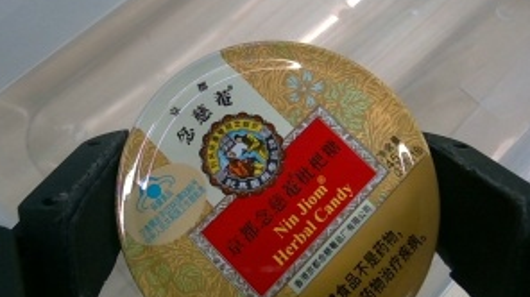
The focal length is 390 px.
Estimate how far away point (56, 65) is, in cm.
23.6
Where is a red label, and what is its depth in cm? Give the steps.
Pixel: (264, 233)
Edges: (231, 264), (349, 147)
Apparent span = √((349 − 231)² + (264 − 147)²) = 166 px
True span ≈ 3.4 cm
Depth = focal length × true span ÷ apparent span = 390 × 3.4 ÷ 166 = 8.0 cm
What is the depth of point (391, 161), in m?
0.082
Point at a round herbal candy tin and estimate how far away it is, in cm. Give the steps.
Pixel: (280, 199)
Edges: (120, 193), (435, 193)
Apparent span = 435 − 120 = 315 px
True span ≈ 6.6 cm
Depth = focal length × true span ÷ apparent span = 390 × 6.6 ÷ 315 = 8.2 cm
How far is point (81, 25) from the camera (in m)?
0.244
